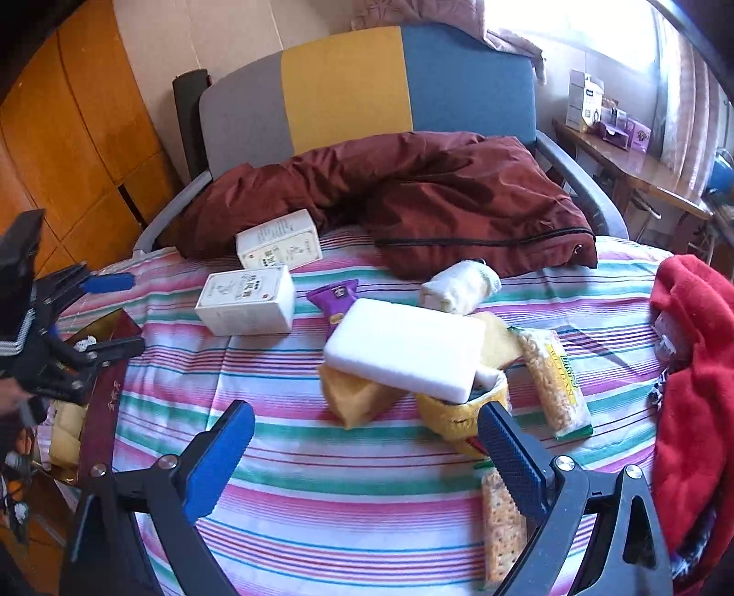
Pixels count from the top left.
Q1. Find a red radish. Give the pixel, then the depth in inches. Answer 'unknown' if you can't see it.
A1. unknown

